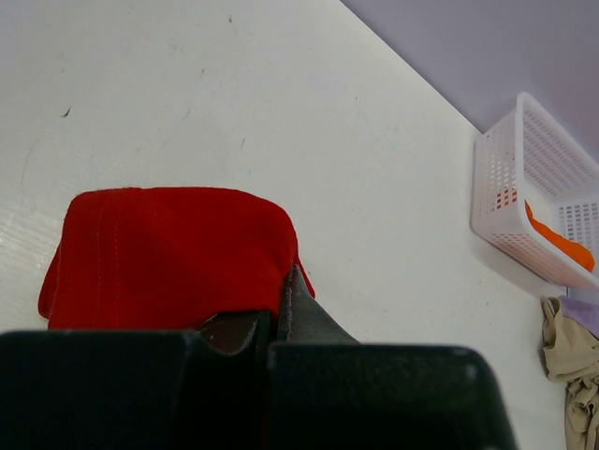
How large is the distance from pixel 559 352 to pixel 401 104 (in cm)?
49.3

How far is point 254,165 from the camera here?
0.405 m

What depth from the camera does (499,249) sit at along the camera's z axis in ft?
2.096

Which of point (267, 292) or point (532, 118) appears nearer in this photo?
point (267, 292)

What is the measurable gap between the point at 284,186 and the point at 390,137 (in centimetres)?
21.7

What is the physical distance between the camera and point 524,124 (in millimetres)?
636

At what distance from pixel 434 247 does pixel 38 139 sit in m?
0.495

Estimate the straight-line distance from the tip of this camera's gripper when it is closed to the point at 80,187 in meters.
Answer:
0.243

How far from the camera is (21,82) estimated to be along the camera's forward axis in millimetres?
301

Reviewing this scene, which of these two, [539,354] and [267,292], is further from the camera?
[539,354]

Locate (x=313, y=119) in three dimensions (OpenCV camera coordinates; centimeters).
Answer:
(1.9, -13.8, 46.9)

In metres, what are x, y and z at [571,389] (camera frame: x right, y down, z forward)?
(0.485, 0.287, 0.643)

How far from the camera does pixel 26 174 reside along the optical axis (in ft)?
0.947

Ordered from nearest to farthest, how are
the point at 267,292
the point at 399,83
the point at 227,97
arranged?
the point at 267,292 → the point at 227,97 → the point at 399,83

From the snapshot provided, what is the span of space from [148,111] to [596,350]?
79.3cm

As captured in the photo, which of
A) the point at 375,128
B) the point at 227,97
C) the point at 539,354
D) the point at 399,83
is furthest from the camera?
the point at 539,354

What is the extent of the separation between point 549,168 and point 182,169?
2.329 feet

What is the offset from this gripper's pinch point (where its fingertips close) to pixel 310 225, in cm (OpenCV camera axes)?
(2.0, -2.0, 27.9)

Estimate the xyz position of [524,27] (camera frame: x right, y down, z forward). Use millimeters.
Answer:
(328, -288, 524)

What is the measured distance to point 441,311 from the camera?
0.520m

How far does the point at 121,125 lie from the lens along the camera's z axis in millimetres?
337

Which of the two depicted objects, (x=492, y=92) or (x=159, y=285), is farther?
(x=492, y=92)

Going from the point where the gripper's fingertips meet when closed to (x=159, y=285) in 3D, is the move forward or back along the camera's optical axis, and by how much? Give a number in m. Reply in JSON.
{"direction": "back", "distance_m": 0.029}

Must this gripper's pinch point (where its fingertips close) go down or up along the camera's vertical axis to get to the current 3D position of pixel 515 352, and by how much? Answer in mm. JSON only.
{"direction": "down", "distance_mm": 189}

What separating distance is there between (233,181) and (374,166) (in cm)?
21.9

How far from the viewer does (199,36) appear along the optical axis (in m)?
0.406

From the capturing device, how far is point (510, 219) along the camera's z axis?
1.728ft
